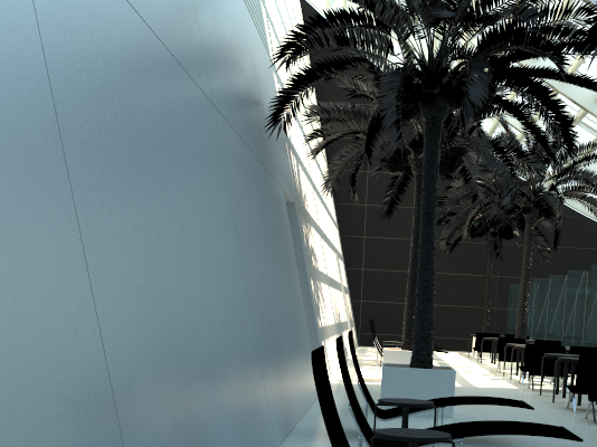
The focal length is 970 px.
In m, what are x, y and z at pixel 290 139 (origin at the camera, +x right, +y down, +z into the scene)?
(-0.14, -1.56, 19.55)

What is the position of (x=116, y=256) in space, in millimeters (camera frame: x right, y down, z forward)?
(-893, 172, 4972)

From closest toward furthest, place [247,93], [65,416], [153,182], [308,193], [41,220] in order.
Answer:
[65,416], [41,220], [153,182], [247,93], [308,193]

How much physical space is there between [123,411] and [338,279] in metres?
25.6

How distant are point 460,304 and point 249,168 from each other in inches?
1077

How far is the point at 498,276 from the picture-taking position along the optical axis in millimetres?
37855

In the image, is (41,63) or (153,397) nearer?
(41,63)

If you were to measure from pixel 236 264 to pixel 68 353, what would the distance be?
5132 millimetres

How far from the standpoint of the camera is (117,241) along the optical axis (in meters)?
5.06

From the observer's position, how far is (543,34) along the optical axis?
13245 millimetres

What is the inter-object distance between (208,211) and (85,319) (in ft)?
12.7

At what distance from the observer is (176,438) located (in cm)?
535

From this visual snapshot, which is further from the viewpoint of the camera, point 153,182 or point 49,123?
point 153,182

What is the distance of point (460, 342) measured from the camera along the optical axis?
3771 centimetres

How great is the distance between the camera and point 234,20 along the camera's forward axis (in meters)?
13.0

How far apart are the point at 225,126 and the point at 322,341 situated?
884 cm

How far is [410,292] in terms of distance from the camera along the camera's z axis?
63.5 ft

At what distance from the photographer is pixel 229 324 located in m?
7.98

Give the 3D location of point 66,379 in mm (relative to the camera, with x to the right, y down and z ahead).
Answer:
(-901, 603, 3820)

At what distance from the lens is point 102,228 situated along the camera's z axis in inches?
190

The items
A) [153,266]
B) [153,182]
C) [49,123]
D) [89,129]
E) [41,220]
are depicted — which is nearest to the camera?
[41,220]

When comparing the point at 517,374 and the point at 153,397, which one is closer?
the point at 153,397

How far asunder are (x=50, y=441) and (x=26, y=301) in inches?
20.1
